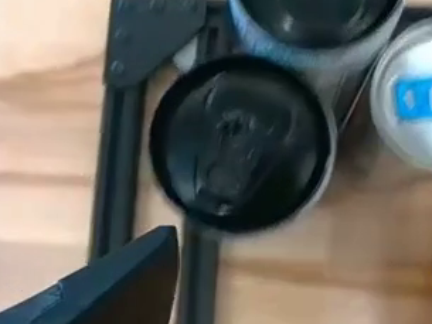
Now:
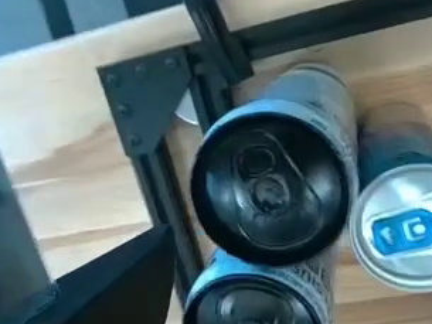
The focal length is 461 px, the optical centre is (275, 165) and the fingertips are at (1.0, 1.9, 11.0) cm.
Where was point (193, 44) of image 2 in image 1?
out of view
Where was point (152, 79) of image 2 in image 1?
[164, 15]
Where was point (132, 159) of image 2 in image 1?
[107, 89]
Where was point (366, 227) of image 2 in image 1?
[387, 87]
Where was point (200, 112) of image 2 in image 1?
[198, 62]
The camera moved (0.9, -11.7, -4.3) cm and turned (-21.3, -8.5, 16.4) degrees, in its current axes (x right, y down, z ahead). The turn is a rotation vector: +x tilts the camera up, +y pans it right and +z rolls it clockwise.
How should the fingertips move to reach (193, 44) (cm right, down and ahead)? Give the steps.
Same point in image 1: out of view, so can't triangulate
Estimated depth ≈ 27.8 cm
Right of the camera = (x − centre x) × depth / focal length = (193 − 275) × 27.8 / 461 = -4.9 cm
Down from the camera = (y − centre y) × depth / focal length = (44 − 165) × 27.8 / 461 = -7.3 cm
Offset = (right, down, depth) − fingertips = (-4.9, -7.3, 27.8) − (1.0, 1.9, 11.0) = (-5.9, -9.2, 16.8) cm
Between the fingers? no
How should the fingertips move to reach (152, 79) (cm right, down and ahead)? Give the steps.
Same point in image 1: (164, 15)
Lens distortion: small
With the camera's turn undone = (164, 15) rotated by (21.3, 8.5, -16.4) degrees = (148, -161)
Parallax in y = -161 − 79 = -240 px
Pixels from centre = -161 − 165 = -326 px
Depth = (focal length × move down − pixels from centre × move ahead) / parallax = (461 × (-11.7) − (-326) × (-4.3)) / (-240) = (-5393.7 − 1401.8) / (-240) = -6795.5 / (-240) = 28.3 cm
Right of the camera = (x − centre x) × depth / focal length = (152 − 275) × 28.3 / 461 = -7.6 cm
Down from the camera = (y − centre y) × depth / focal length = (79 − 165) × 28.3 / 461 = -5.3 cm
Offset = (right, down, depth) − fingertips = (-7.6, -5.3, 28.3) − (1.0, 1.9, 11.0) = (-8.6, -7.2, 17.3) cm
Between the fingers? no
